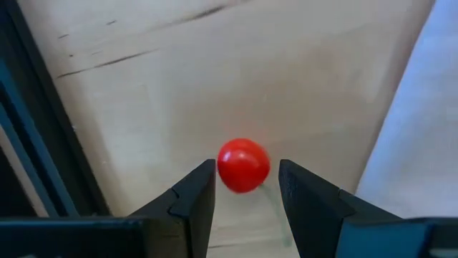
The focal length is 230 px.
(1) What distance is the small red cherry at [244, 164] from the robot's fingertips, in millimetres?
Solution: 6 millimetres
